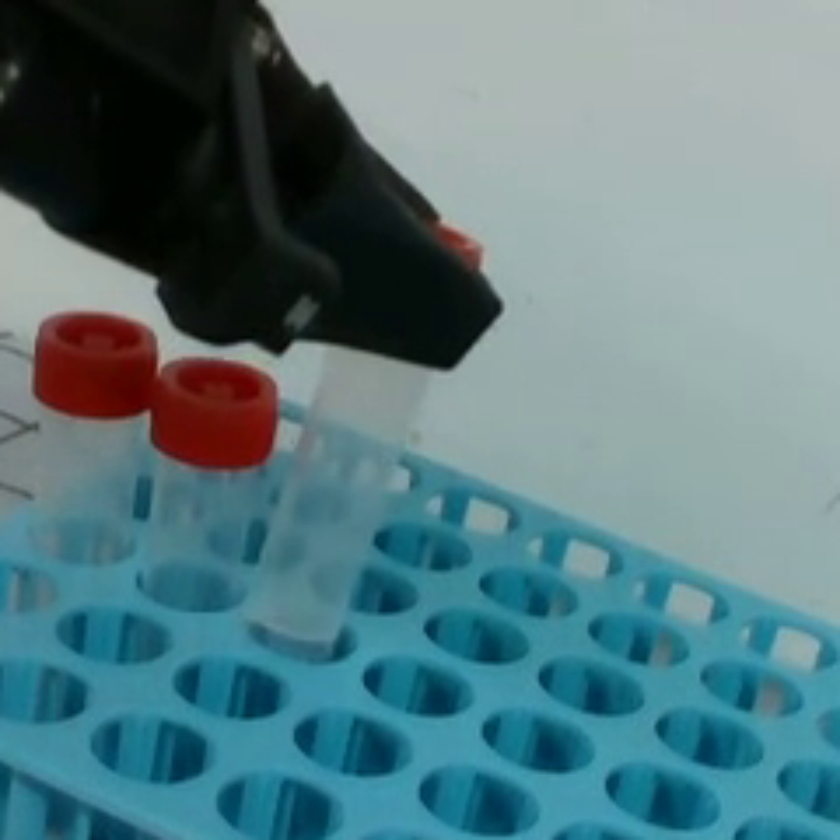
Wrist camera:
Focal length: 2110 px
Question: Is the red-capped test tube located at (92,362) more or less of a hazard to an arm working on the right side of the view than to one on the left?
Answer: less

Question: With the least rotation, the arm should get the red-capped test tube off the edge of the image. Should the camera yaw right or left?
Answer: right

